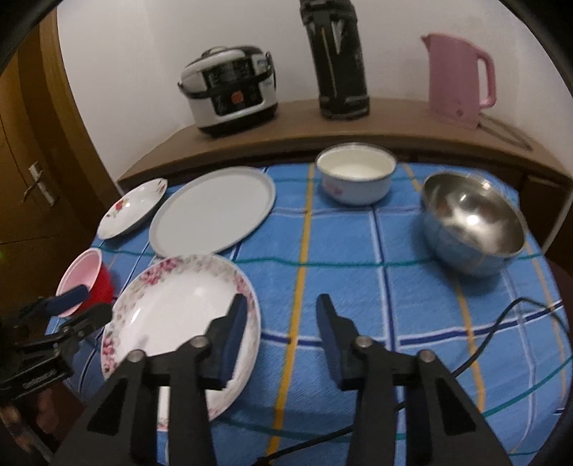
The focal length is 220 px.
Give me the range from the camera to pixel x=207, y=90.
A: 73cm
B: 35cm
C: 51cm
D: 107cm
B
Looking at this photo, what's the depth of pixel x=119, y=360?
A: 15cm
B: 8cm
A
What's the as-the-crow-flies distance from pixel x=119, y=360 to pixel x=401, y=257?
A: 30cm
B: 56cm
A
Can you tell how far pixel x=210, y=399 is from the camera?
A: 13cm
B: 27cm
A
